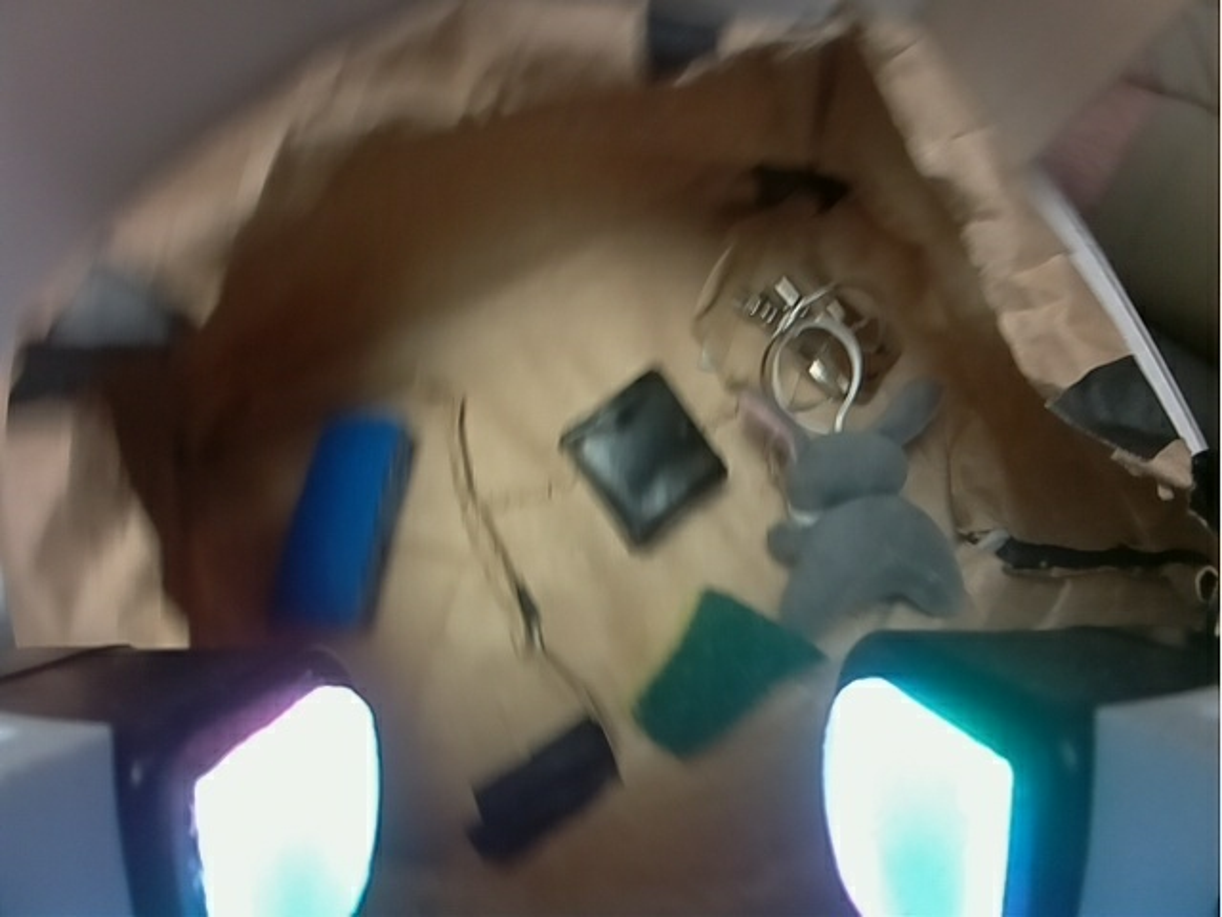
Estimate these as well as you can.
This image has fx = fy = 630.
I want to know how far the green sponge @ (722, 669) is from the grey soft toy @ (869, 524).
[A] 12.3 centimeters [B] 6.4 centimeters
[B]
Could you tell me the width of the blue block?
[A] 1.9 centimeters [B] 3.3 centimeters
[B]
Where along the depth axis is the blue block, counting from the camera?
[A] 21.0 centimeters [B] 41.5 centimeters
[A]
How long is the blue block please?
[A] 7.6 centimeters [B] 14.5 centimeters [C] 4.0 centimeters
[A]
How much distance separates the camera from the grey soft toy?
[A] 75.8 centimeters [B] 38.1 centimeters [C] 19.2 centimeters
[C]
